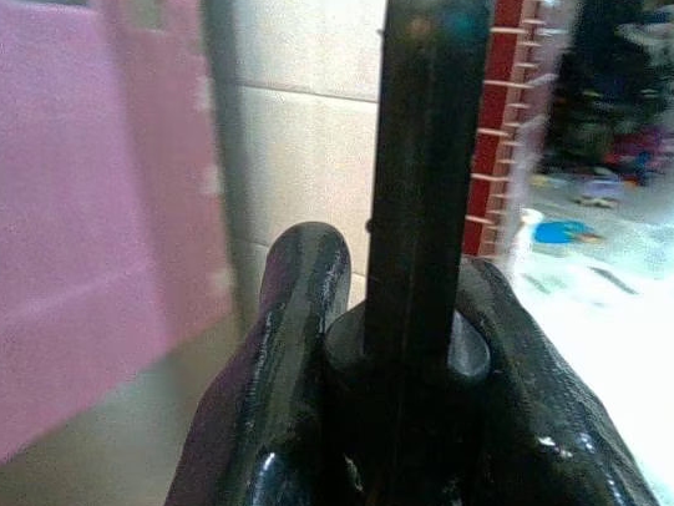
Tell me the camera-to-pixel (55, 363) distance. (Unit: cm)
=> 49.6
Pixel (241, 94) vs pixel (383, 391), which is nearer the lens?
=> pixel (383, 391)
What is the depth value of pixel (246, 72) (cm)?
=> 69.1
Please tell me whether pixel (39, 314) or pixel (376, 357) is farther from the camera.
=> pixel (39, 314)
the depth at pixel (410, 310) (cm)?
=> 5.8
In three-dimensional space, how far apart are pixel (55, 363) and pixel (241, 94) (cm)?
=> 41.4
